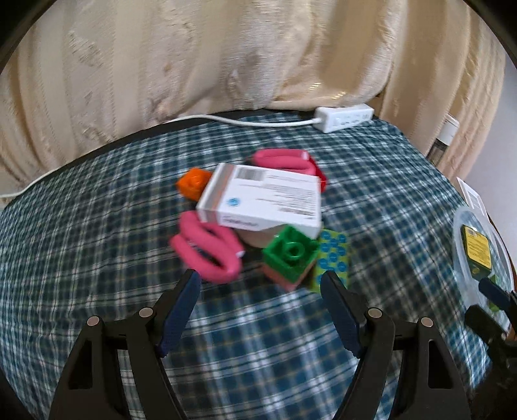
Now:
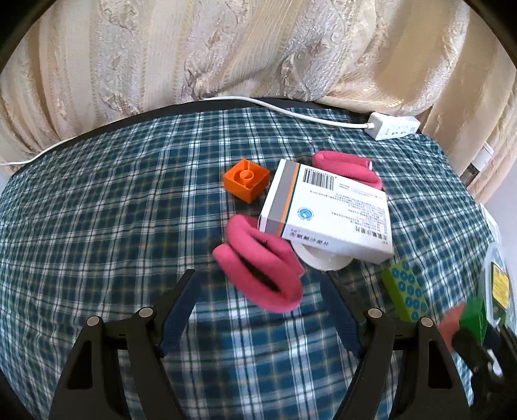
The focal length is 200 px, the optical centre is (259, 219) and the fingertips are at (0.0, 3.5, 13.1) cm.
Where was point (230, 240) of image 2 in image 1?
[181, 231]
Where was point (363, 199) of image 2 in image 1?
[291, 184]
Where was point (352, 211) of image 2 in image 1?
[278, 195]
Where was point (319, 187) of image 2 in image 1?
[249, 180]
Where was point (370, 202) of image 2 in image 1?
[299, 186]
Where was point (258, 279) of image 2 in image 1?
[205, 259]
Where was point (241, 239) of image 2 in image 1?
[189, 229]
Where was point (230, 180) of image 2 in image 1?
[184, 185]
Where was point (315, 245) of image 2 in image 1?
[249, 228]
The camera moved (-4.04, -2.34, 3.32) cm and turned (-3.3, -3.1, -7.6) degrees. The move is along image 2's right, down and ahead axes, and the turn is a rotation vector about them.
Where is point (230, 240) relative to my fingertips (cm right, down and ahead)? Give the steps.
In image 1: (181, 231)
Lens distortion: too large to triangulate
Depth by eye ~ 14.7 cm
Right of the camera = (x - centre x) * depth / focal length = (230 - 259) * 14.7 / 200 = -2.1 cm
Down from the camera = (y - centre y) * depth / focal length = (240 - 219) * 14.7 / 200 = 1.5 cm
From the fingertips = (right, down, depth) - fingertips = (-2.1, 1.5, 14.7) - (0.0, 3.5, 13.1) = (-2.1, -2.0, 1.6) cm
Would the fingertips close on that exact spot? no
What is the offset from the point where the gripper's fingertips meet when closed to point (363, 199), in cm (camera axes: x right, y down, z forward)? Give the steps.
In image 1: (291, 184)
Lens distortion: too large to triangulate
Depth by eye ~ 14.5 cm
Right of the camera ~ 8.4 cm
Down from the camera ~ -1.6 cm
From the fingertips = (right, down, depth) - fingertips = (8.4, -1.6, 14.5) - (0.0, 3.5, 13.1) = (8.4, -5.1, 1.4) cm
Would the fingertips close on that exact spot? no
